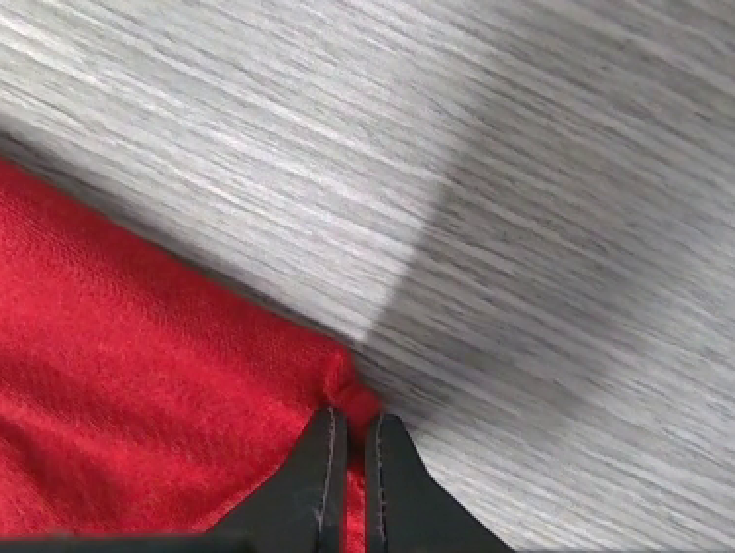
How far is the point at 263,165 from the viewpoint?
0.437 feet

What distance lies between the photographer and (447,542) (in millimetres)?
82

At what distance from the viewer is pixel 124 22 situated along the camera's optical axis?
0.13 meters

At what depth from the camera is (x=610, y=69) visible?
0.383 feet

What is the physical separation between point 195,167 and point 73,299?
1.39 inches

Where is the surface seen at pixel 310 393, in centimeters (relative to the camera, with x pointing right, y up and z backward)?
(-1.1, -2.2, -14.5)

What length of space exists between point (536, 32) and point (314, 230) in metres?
0.05

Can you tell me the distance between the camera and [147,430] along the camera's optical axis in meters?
0.15

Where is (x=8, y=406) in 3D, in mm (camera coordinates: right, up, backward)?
(-73, -27, -155)

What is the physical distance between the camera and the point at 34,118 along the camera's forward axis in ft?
0.45

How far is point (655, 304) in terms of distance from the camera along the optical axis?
130 mm

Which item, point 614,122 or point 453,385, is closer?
point 614,122

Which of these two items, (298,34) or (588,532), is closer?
(298,34)

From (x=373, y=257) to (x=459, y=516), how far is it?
5.8cm

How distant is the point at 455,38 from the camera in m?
0.12

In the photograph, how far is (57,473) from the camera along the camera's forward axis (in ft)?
0.54

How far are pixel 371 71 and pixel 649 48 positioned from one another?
0.04 meters

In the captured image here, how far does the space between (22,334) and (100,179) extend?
1.43 inches

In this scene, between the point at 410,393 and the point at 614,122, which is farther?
the point at 410,393

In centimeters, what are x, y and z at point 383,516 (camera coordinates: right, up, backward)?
(0.2, -3.0, -9.3)

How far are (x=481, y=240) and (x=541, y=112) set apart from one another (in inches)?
0.91
